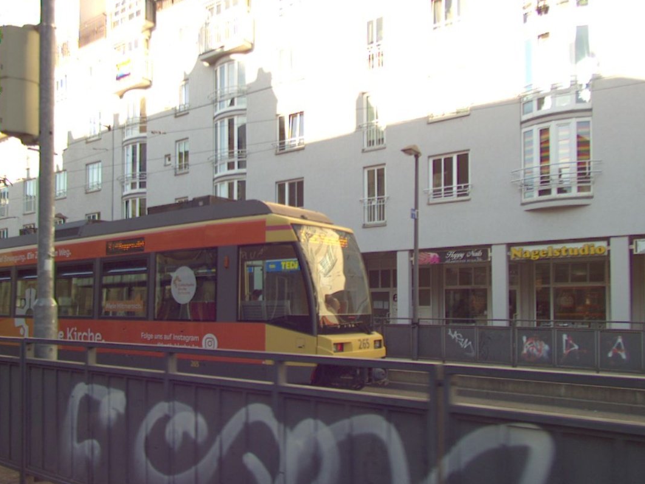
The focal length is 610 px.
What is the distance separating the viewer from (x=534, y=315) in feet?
73.5

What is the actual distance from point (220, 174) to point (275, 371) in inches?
733

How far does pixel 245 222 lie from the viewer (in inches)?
396

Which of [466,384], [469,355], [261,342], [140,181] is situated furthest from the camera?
[140,181]

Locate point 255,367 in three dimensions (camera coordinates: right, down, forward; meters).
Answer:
(-1.08, 1.97, 9.63)

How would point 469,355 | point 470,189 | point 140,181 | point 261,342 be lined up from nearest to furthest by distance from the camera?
point 261,342 < point 469,355 < point 470,189 < point 140,181

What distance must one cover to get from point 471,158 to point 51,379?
16.9m

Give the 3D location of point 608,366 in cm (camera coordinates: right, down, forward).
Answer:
(491, 212, 1116)

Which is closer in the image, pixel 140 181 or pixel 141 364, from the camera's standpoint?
pixel 141 364

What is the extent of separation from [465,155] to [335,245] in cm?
1147

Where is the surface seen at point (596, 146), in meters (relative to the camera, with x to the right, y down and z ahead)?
(7.80, -2.63, 19.01)

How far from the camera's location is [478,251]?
2066 cm

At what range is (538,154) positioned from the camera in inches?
776

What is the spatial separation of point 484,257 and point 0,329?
48.4 feet

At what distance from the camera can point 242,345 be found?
9.78 meters

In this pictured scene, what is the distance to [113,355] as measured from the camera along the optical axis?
37.7 ft

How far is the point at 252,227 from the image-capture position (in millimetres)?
9926

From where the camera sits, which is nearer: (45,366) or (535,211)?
(45,366)

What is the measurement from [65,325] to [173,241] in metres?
3.86

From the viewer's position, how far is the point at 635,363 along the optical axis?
35.9 feet

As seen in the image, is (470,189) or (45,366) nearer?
(45,366)

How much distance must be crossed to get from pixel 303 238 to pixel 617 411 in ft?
16.9

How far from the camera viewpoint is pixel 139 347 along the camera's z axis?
1107 centimetres
